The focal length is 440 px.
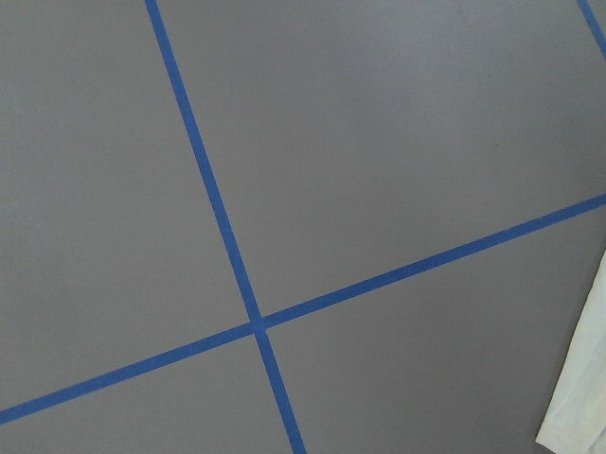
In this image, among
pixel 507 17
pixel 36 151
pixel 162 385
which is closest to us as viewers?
pixel 162 385

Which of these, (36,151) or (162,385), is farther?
(36,151)

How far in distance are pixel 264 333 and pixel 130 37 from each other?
0.29 meters

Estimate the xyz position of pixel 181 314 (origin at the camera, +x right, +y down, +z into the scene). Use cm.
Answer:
(-10.2, 7.1, 36.8)

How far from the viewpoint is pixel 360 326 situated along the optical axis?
0.37m

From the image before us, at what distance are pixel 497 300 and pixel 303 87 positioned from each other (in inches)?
10.13

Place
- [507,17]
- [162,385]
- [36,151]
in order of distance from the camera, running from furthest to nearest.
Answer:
[507,17], [36,151], [162,385]

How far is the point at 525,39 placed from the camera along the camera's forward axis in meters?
0.42

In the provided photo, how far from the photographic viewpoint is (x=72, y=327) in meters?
0.36

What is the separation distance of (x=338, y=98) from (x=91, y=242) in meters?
0.25

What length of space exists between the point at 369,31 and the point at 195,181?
0.22 meters

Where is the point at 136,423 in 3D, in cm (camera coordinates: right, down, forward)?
(-13.4, 15.6, 35.3)

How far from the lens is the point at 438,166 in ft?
1.31

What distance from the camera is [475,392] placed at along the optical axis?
0.37m

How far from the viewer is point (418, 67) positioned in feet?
1.36

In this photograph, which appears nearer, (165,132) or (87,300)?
(87,300)

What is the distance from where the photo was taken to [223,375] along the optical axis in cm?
36.2

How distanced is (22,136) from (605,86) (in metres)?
0.54

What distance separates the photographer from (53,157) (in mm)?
384

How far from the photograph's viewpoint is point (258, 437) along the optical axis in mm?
356

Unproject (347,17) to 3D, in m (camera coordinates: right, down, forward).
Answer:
(0.042, -0.202, 0.419)

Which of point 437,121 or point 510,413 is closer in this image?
point 510,413

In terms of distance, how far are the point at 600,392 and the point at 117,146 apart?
1.527 feet
